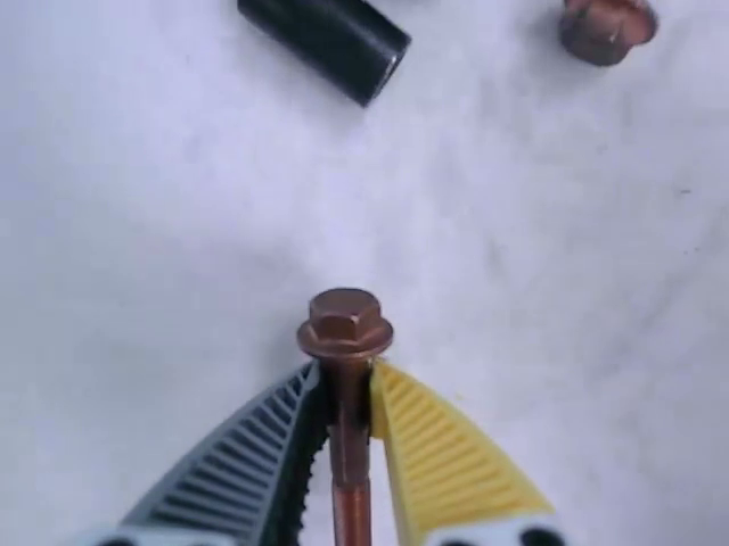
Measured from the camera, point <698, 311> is 5 in away.
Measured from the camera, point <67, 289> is 6 in away.
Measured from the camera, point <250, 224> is 5 in away.
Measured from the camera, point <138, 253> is 6 in away.
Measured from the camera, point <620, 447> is 6 in away.
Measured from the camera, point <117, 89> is 5 in away.
